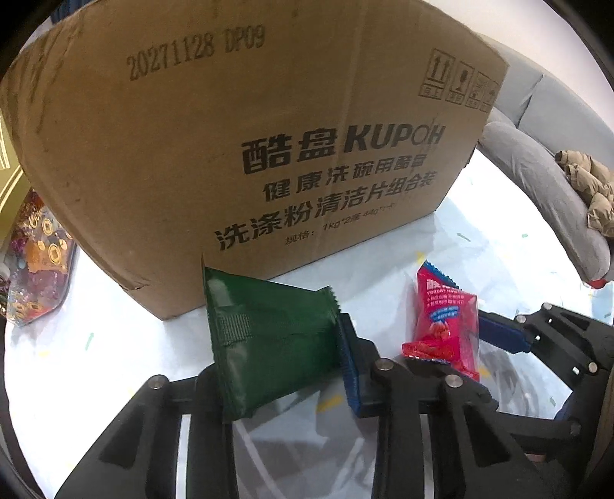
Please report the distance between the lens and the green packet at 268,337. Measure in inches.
3.5 inches

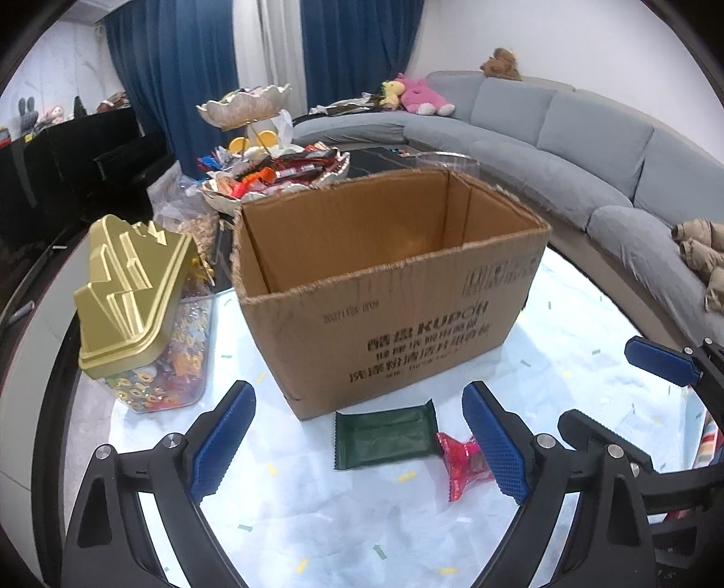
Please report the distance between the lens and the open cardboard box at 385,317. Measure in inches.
6.8 inches

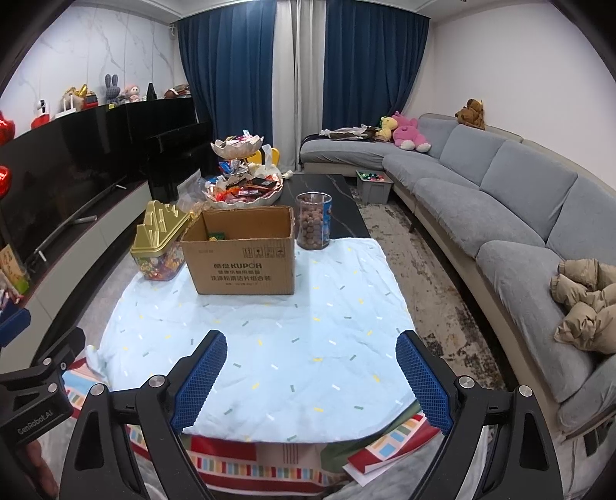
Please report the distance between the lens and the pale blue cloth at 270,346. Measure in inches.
16.6 inches

